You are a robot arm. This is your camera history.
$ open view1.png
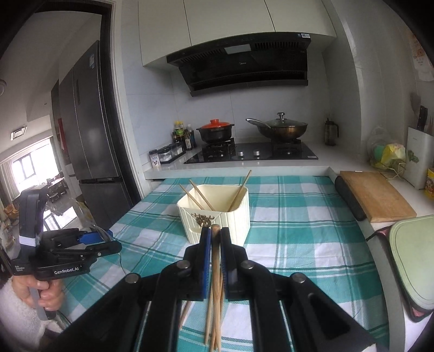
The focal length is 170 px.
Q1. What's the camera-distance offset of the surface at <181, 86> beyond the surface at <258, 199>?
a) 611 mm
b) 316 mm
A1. a) 611 mm

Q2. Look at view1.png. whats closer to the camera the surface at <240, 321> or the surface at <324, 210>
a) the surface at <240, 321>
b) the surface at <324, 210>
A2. a) the surface at <240, 321>

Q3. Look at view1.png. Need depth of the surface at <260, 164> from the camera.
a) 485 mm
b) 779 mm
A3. b) 779 mm

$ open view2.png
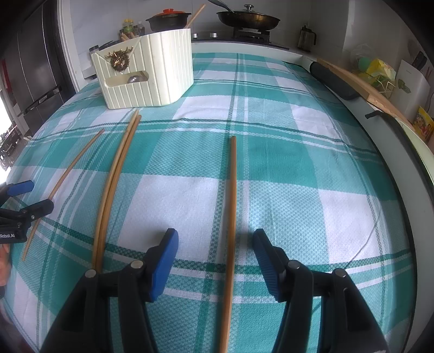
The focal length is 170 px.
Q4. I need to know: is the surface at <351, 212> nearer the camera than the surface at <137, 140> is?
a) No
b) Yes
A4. b) Yes

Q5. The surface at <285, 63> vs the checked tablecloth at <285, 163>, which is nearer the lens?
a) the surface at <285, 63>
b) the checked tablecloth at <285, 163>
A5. b) the checked tablecloth at <285, 163>

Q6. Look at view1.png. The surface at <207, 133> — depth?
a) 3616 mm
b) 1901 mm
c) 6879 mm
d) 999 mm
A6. d) 999 mm

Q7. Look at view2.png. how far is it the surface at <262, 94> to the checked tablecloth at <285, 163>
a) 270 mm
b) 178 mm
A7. b) 178 mm

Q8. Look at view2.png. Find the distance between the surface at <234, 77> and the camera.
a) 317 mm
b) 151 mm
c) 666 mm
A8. a) 317 mm

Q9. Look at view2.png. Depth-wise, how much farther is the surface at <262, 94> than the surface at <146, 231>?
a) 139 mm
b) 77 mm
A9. a) 139 mm

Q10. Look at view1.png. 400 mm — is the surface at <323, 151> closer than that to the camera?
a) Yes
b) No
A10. b) No

